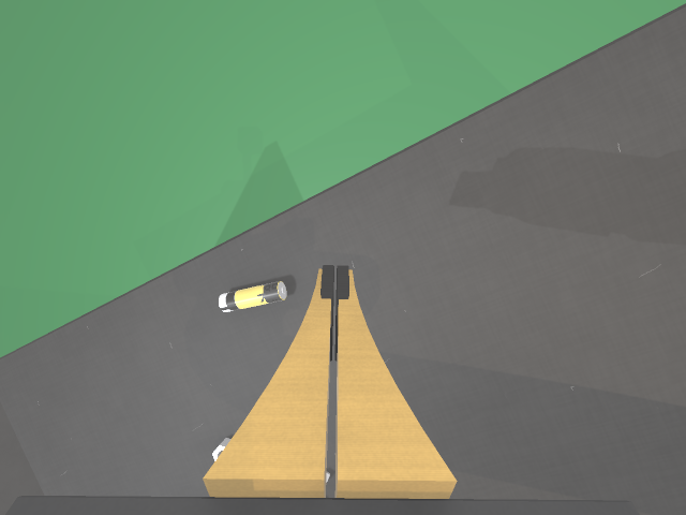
Prompt: The battery seen at [252, 296] — depth? No need to be exact.
Response: 0.25 m

Prompt: Need depth of the point at [9, 341] from the camera. No need to be exact.
Response: 1.30 m

Prompt: What's the distance from my viewpoint to the point at [403, 34]? No need to be exact.
Response: 0.85 m

Prompt: Tell me how far into the scene the point at [227, 243] sits, measured from the camera. No need to be exact.
Response: 0.26 m

Prompt: How far back from the lens is the point at [147, 489]? No need to be exact.
Response: 0.31 m

Prompt: Between the point at [203, 427] and the point at [507, 315], which is nearer the lens?
Response: The point at [507, 315]

Prompt: Find the distance between the point at [153, 73] and the camera. No need to be exact.
Response: 1.02 m

Prompt: I need the actual distance from the point at [9, 341] to the battery seen at [252, 296], not the on-screen one. No need to be exact.
Response: 1.61 m

